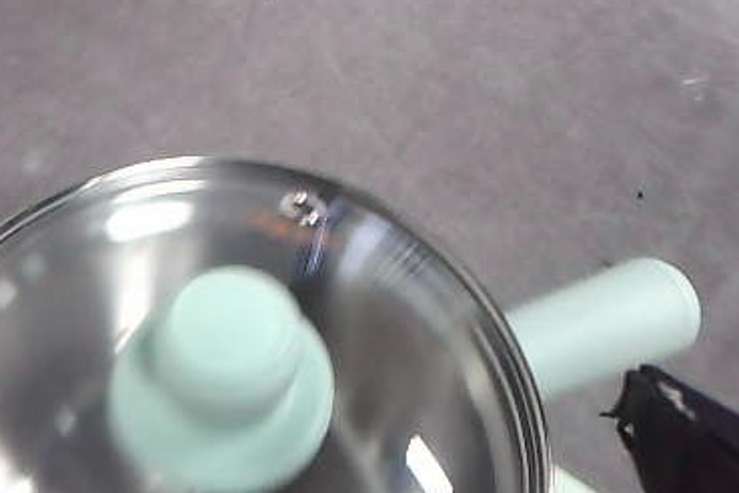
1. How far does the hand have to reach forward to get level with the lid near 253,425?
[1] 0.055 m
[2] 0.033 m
1
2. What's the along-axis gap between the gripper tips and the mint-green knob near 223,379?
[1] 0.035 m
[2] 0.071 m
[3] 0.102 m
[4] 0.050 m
4
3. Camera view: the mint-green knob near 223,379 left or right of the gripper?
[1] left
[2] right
1
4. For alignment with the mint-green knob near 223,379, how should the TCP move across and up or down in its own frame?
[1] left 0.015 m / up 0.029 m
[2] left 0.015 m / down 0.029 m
2
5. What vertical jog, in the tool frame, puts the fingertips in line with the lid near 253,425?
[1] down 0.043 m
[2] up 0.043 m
1
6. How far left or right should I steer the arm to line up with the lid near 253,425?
left 0.009 m
